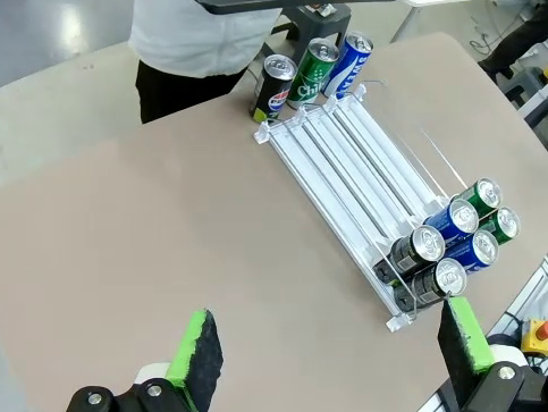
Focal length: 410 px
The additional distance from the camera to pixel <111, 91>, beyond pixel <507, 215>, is 113 cm.
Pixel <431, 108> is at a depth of 82 cm.
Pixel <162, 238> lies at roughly 56 cm from the camera.
